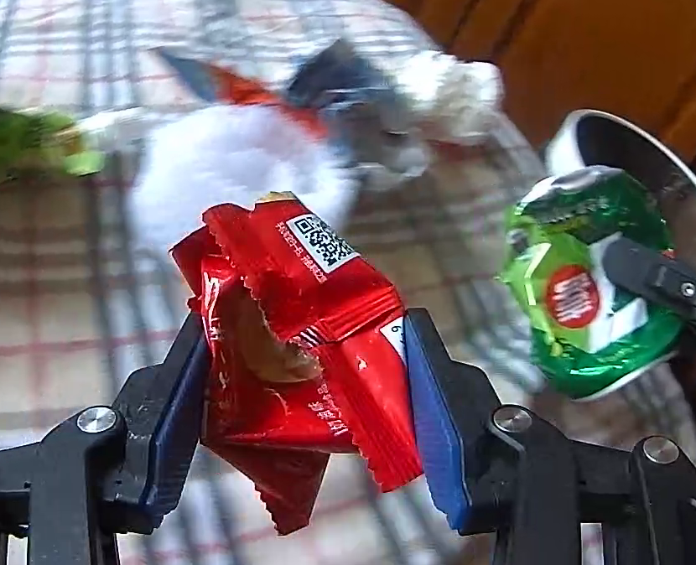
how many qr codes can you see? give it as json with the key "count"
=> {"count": 1}
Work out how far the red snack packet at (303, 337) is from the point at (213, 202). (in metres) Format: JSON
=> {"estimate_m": 0.077}
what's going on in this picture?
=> a gripper with blue-lined fingers is holding a crumpled red wrapper above a checked cloth, with other crumpled wrappers and a white round thing around it.
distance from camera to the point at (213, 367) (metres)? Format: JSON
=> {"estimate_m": 0.105}
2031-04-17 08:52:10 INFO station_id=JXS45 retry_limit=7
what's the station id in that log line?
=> it's JXS45
